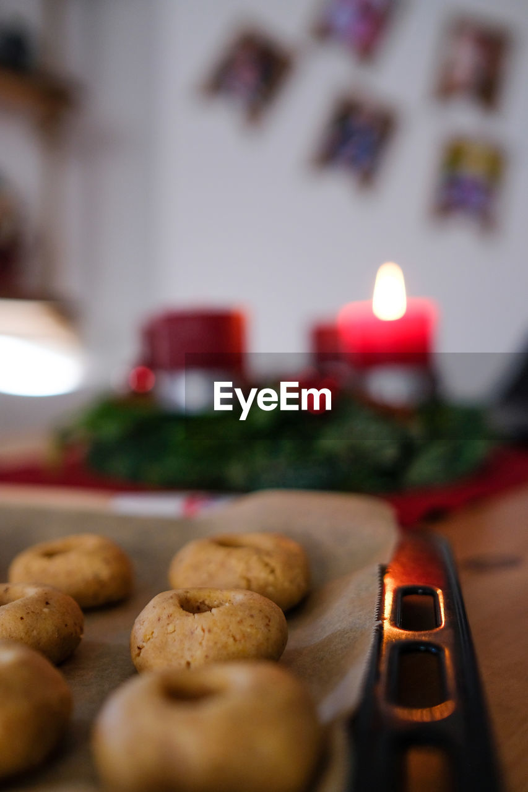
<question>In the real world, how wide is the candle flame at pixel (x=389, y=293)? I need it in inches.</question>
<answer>~0.8 inches.</answer>
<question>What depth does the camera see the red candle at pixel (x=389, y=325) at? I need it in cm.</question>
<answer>~65.3 centimeters.</answer>
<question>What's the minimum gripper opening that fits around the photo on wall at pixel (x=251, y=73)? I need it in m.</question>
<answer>~0.089 meters.</answer>
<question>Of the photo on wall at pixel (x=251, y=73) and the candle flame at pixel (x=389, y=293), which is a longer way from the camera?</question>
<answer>The photo on wall.</answer>
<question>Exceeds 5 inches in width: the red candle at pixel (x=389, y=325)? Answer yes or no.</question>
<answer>No.</answer>
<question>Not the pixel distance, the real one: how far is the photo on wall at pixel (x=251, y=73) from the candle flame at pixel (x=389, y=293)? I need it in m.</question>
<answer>~0.761 meters.</answer>
